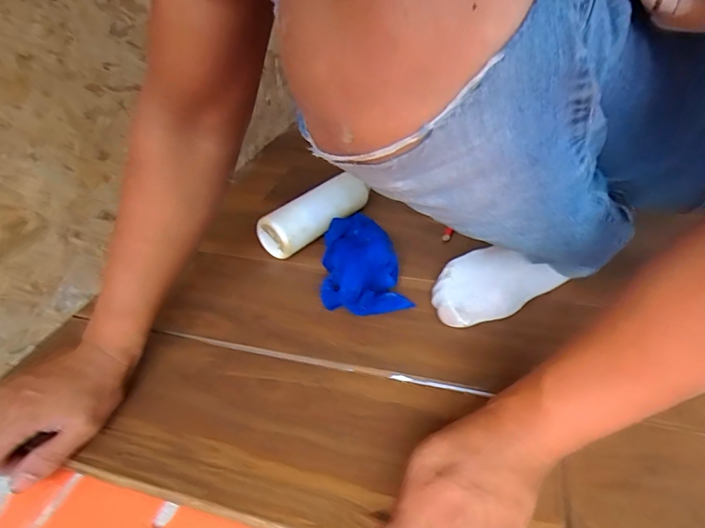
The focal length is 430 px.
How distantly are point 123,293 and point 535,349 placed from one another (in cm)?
40.5

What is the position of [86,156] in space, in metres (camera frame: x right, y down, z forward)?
(-0.317, -0.128, 0.527)

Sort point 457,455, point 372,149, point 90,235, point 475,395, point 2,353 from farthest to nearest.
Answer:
point 90,235
point 2,353
point 475,395
point 457,455
point 372,149

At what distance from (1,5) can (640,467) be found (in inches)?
27.10

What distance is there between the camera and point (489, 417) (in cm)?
32.3

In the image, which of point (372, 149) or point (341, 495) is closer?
point (372, 149)

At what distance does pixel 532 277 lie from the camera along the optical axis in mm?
471

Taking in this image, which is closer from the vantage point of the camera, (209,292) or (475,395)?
(475,395)

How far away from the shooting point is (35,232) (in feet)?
1.57

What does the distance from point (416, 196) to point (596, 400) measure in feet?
0.58

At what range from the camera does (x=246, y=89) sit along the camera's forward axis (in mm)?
370

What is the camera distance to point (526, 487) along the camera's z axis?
29.8cm

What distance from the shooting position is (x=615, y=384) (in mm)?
270

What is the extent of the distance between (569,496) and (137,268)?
408 mm

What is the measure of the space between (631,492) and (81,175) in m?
0.64

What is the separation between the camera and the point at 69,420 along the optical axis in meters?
0.38

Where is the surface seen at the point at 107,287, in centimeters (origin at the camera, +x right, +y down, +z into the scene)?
(-23.3, 2.3, 41.9)

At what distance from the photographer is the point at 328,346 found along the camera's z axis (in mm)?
469

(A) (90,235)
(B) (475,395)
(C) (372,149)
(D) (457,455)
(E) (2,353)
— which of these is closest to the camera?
(C) (372,149)

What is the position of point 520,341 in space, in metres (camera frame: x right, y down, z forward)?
(0.177, 0.081, 0.452)

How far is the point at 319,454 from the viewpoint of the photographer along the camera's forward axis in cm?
36.4

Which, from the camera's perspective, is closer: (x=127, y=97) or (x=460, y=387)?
(x=460, y=387)

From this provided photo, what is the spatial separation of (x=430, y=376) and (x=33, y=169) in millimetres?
469
